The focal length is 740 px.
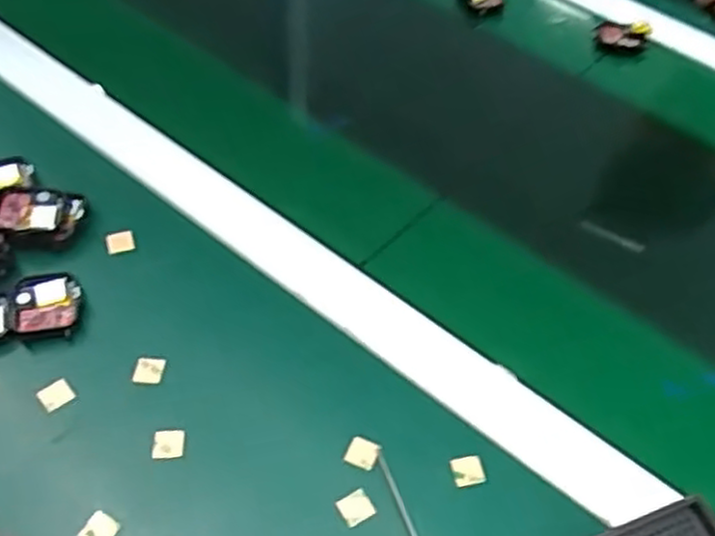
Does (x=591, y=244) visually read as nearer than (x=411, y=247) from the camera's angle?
No

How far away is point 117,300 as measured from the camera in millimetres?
470

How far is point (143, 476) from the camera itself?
1.309 feet

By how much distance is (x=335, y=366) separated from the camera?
442 millimetres

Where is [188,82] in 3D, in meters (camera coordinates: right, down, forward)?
(-0.217, -0.239, 0.960)

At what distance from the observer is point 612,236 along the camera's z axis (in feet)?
3.430

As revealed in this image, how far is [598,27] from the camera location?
2.285ft

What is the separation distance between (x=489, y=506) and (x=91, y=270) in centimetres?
28.6

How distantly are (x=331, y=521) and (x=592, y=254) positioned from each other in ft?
2.580

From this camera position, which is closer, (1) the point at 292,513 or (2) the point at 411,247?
(1) the point at 292,513

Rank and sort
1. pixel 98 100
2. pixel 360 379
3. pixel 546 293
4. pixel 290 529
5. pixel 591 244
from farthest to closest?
pixel 591 244, pixel 98 100, pixel 546 293, pixel 360 379, pixel 290 529

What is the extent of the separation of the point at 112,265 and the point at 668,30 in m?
0.553

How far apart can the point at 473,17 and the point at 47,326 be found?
482 millimetres

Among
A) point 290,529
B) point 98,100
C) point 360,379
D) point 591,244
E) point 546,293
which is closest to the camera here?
point 290,529

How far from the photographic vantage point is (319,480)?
399 millimetres

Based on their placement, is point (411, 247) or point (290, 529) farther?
point (411, 247)

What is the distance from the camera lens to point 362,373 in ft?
1.439

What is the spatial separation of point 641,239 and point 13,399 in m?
0.857

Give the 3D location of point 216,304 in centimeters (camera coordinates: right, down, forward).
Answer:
(-8.8, 2.3, 46.8)

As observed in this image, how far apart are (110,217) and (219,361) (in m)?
0.143

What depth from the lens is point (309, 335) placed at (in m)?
0.453

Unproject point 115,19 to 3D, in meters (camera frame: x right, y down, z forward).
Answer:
(-0.290, -0.298, 0.900)

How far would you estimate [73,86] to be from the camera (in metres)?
0.602
